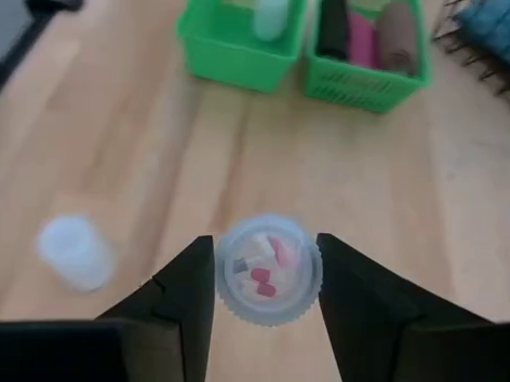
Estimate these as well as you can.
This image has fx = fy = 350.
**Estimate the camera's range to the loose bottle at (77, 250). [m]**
about 0.194 m

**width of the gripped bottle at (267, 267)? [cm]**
about 2.7 cm

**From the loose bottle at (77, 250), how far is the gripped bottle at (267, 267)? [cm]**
about 14.3 cm

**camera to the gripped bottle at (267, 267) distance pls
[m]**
about 0.088 m

